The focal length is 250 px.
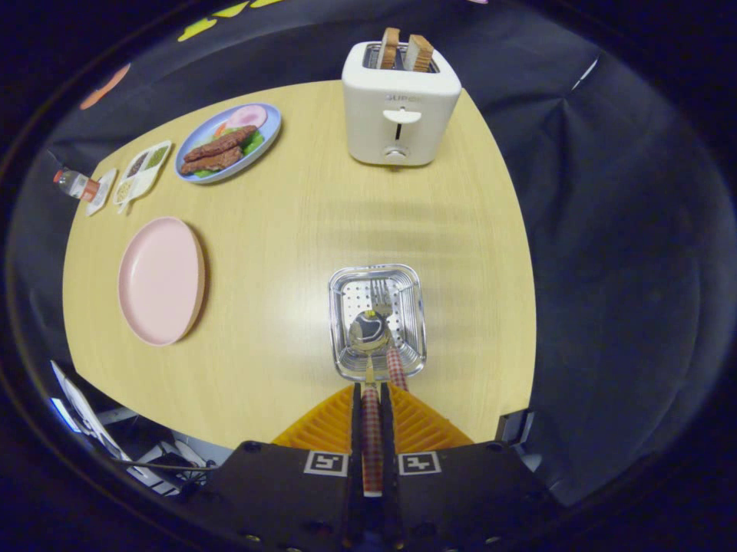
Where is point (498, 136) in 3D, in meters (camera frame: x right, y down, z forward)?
(0.450, -0.571, 0.645)

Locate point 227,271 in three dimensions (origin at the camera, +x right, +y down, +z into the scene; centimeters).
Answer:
(-19.5, -0.9, 30.3)

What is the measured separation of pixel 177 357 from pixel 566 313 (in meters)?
1.024

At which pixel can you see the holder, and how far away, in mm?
[356,299], 287 mm

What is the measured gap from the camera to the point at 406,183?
1.083 ft

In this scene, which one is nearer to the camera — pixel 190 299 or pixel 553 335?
pixel 190 299

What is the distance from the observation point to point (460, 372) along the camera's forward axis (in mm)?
279

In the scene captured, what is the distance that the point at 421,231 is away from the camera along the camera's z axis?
0.316 metres

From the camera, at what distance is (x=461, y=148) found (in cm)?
34.9

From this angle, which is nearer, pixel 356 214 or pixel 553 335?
pixel 356 214

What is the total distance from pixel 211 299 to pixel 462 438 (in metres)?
0.341

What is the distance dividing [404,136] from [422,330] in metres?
0.262

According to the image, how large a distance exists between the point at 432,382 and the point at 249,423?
0.268 meters

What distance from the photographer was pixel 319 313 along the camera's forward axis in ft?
0.964

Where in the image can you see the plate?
(160, 280)

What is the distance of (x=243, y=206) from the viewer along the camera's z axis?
0.320 metres

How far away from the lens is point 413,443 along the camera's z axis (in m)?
0.077

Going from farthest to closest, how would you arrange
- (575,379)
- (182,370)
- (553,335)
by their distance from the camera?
(553,335), (575,379), (182,370)

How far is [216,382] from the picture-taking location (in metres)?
0.270
